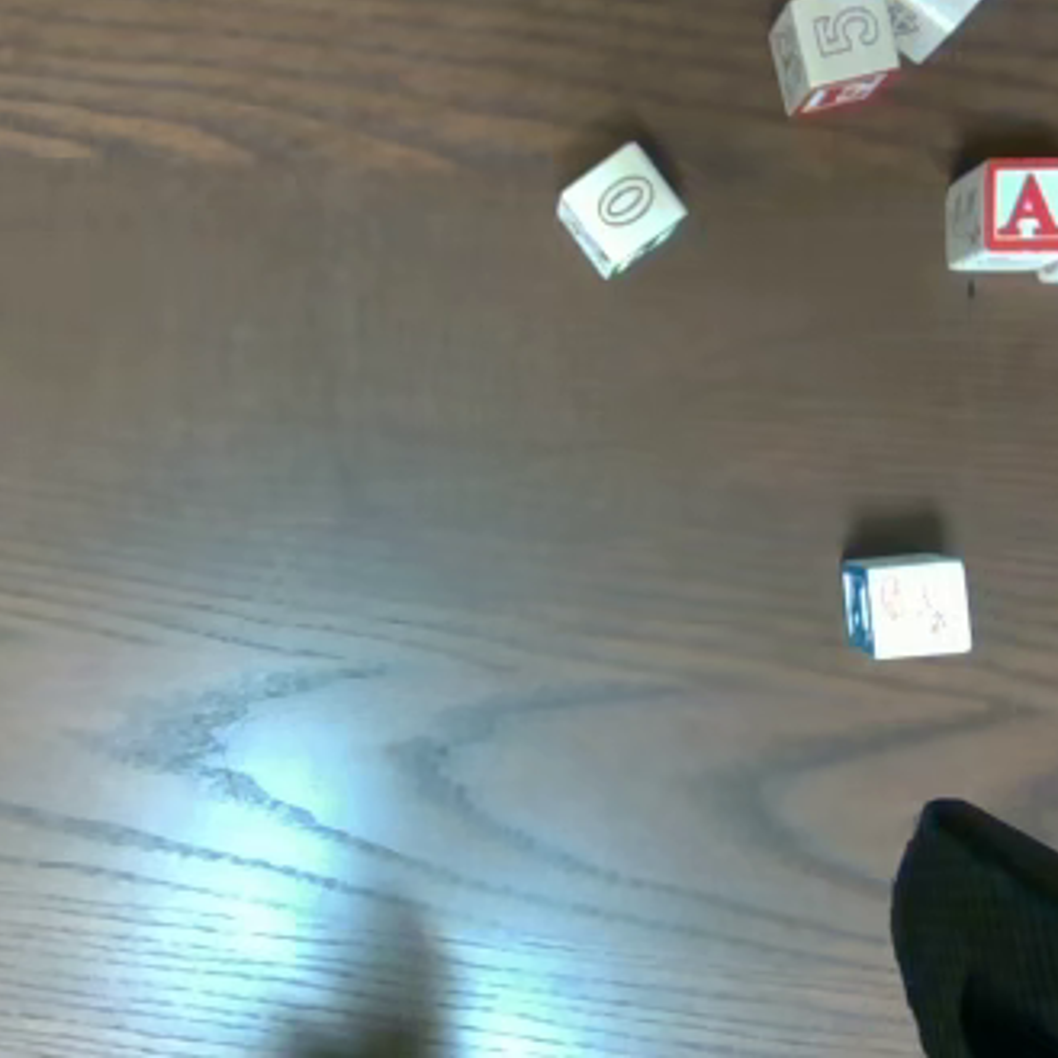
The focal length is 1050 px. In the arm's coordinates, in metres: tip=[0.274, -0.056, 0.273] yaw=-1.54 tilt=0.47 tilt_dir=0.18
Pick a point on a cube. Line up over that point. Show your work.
Cube: at (902, 590)
Spot straight below the gripper: (463, 584)
Error right in the picture ≈ 0.142 m
Error up in the picture ≈ 0.003 m
Picture right, in the arm's axes = (cos(yaw), sin(yaw)) = (cos(-1.54), sin(-1.54)) = (0.031, -1.000)
Picture up, in the arm's axes = (-sin(yaw), cos(yaw)) = (1.000, 0.031)
Move = error right * picture right + error up * picture up = 0.142 * (0.031, -1.000) + 0.003 * (1.000, 0.031) = (0.007, -0.142) m
Target = tip + move = (0.274, -0.056) + (0.007, -0.142) = (0.281, -0.198) m
Distance to move = sqrt(0.007^2 + (-0.142)^2) = 0.142 m
Lined up before moving (within 0.02 m)? 0.142 >= 0.02, so no
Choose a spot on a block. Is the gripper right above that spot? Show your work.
Block: at (625, 210)
Spot straight below the gripper: (463, 584)
Error right in the picture ≈ 0.054 m
Error up in the picture ≈ 0.126 m
Picture right, in the arm's axes = (cos(yaw), sin(yaw)) = (cos(-1.54), sin(-1.54)) = (0.031, -1.000)
Picture up, in the arm's axes = (-sin(yaw), cos(yaw)) = (1.000, 0.031)
Move = error right * picture right + error up * picture up = 0.054 * (0.031, -1.000) + 0.126 * (1.000, 0.031) = (0.128, -0.050) m
Target = tip + move = (0.274, -0.056) + (0.128, -0.050) = (0.402, -0.106) m
Distance to move = sqrt(0.128^2 + (-0.050)^2) = 0.137 m
Lined up (within 0.02 m)? 0.137 >= 0.02, so no
